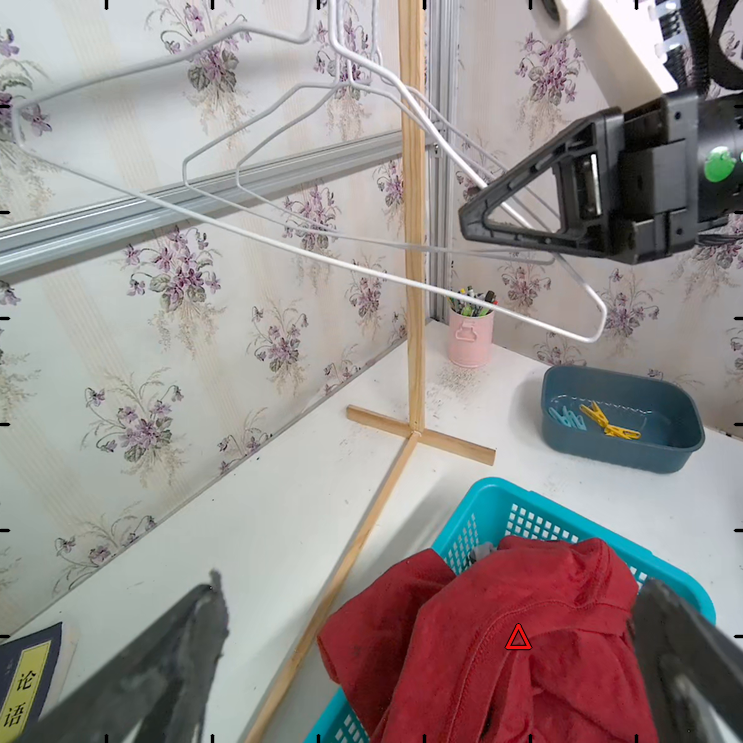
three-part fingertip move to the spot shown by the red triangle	right by 6.2 cm; down by 20.1 cm; forward by 11.7 cm
